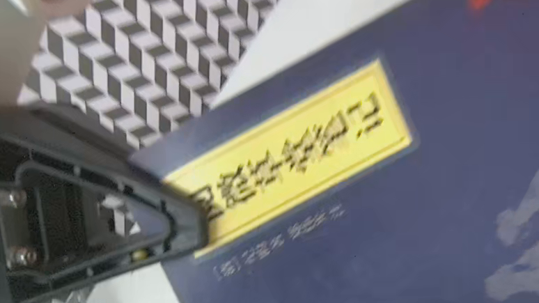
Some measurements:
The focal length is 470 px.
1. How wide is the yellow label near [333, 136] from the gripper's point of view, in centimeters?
Best guess: 3.3 centimeters.
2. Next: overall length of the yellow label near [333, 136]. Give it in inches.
It comes to about 3.3 inches.
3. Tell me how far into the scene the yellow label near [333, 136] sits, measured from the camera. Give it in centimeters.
Looks like 17.7 centimeters.
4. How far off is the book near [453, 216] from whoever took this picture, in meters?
Approximately 0.173 meters.
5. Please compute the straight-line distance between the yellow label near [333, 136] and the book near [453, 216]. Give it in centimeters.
Just about 5.3 centimeters.
